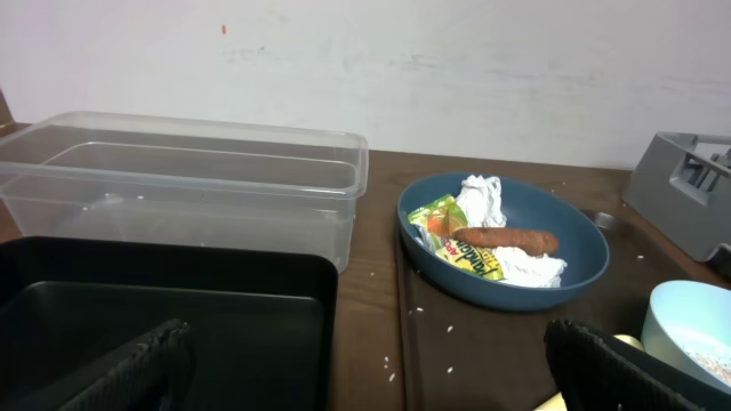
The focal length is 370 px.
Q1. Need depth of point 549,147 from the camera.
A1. The depth is 62.0 centimetres.

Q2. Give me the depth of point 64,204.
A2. Close to 30.7 centimetres.

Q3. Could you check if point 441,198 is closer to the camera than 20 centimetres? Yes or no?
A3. no

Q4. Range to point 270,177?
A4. The camera is 42.3 centimetres from point 270,177.

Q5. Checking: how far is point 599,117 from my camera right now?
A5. Its depth is about 59.3 centimetres.

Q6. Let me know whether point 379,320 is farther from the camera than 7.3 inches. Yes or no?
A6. yes

